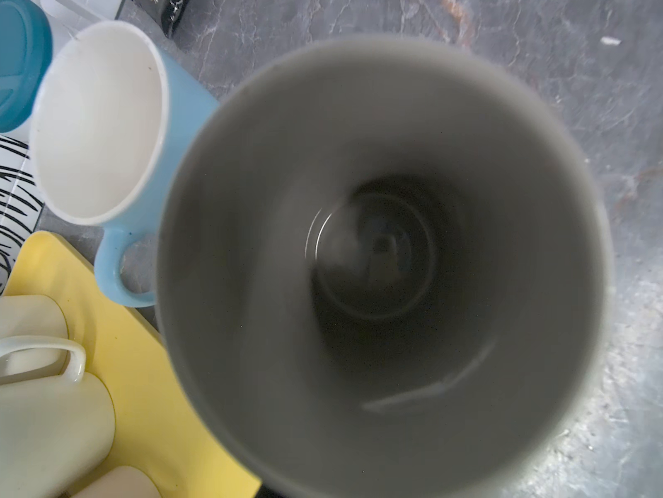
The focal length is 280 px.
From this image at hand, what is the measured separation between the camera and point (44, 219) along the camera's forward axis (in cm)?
28.4

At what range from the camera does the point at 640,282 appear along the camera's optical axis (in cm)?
14.5

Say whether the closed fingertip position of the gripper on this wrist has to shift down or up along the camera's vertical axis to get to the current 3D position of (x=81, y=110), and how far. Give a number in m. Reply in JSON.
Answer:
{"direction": "up", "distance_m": 0.116}

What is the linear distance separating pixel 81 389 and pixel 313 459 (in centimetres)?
26.9

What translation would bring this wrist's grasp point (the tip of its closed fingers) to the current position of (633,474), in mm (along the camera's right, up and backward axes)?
(155, -54, -47)

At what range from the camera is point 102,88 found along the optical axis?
0.449 ft

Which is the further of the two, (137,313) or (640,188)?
(137,313)

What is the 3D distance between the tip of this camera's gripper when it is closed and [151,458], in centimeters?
22.2

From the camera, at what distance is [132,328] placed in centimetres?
23.5

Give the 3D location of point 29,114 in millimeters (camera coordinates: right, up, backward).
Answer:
(-198, 82, -182)

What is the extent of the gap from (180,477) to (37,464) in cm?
9.0

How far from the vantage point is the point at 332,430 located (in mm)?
68

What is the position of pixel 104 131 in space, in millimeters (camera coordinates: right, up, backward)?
(-118, 57, -144)

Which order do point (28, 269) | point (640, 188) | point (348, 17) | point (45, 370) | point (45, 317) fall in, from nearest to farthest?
1. point (640, 188)
2. point (348, 17)
3. point (45, 370)
4. point (45, 317)
5. point (28, 269)

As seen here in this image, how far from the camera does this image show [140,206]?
0.116 metres

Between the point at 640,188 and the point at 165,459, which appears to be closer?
the point at 640,188

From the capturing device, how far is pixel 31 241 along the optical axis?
0.860ft

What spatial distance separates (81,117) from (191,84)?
0.203 ft

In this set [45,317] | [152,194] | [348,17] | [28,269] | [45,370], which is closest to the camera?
[152,194]

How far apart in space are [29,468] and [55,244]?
0.172 metres

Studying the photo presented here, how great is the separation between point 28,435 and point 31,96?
0.681 feet

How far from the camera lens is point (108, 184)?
14.4 cm

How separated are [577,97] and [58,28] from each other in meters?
0.328

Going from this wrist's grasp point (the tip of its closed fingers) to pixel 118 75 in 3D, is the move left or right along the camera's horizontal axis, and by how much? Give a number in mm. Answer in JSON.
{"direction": "left", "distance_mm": 101}

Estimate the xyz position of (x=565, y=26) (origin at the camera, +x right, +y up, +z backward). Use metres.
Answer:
(0.134, 0.119, -0.162)

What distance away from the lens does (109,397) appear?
23.7 centimetres

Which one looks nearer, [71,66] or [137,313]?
[71,66]
